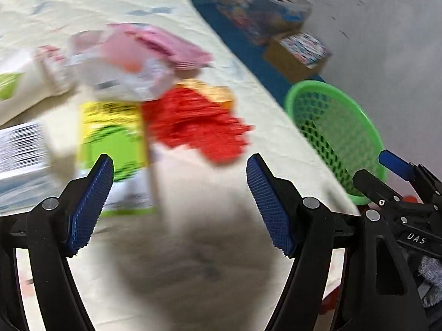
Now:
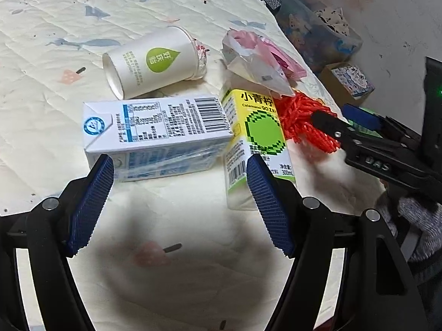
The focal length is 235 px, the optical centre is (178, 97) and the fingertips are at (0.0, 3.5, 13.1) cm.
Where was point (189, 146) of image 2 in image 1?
[9, 182]
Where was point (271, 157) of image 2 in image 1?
[115, 185]
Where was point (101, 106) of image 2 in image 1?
out of view
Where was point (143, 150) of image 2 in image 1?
out of view
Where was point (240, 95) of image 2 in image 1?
[85, 109]
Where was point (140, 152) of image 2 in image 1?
out of view
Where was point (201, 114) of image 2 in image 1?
[17, 147]
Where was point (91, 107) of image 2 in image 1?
out of view
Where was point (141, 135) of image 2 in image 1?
out of view
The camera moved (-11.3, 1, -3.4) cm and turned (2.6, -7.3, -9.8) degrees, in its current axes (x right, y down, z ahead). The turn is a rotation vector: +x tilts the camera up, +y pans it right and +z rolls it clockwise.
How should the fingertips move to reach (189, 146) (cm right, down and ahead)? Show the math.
Match in image 1: (9, 182)
Lens distortion: too large to triangulate
Depth by eye: about 16.2 cm
Right of the camera = (x - centre x) * depth / focal length = (189 - 178) * 16.2 / 235 = 0.8 cm
Down from the camera = (y - centre y) * depth / focal length = (146 - 97) * 16.2 / 235 = 3.4 cm
Offset = (right, down, depth) - fingertips = (0.8, 3.4, 16.2) - (0.0, 3.5, 13.1) = (0.8, -0.1, 3.1) cm
Is that point where the fingertips would close? no
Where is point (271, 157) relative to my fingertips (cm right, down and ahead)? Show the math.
Match in image 1: (115, 185)
Lens distortion: too large to triangulate
Depth by eye: about 18.2 cm
Right of the camera: about 7.9 cm
Down from the camera: about 5.0 cm
Offset = (right, down, depth) - fingertips = (7.9, 5.0, 18.2) - (0.0, 3.5, 13.1) = (7.9, 1.5, 5.1) cm
Is that point where the fingertips would close? no
